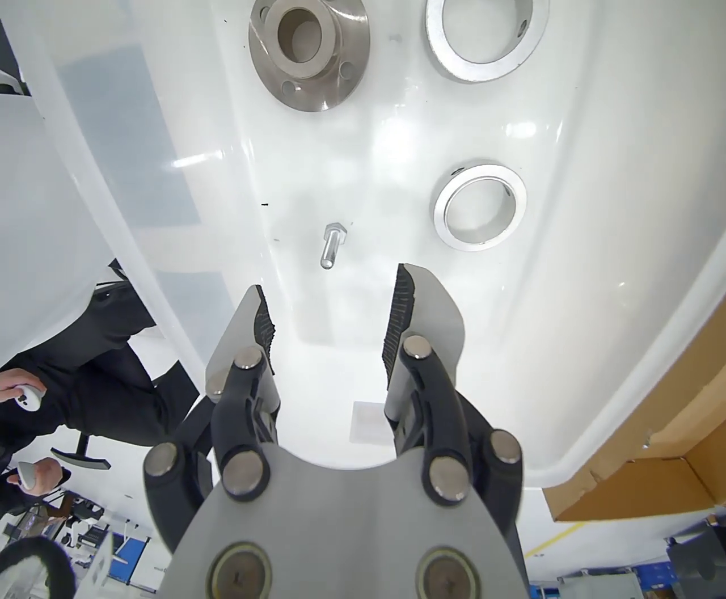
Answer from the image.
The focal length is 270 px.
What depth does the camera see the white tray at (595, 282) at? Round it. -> 0.18 meters
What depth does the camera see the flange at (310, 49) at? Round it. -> 0.11 meters
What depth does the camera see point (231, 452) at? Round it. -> 0.06 meters
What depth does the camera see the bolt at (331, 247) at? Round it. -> 0.16 meters
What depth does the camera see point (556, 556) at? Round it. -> 3.09 meters
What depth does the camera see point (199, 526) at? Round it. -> 0.05 meters
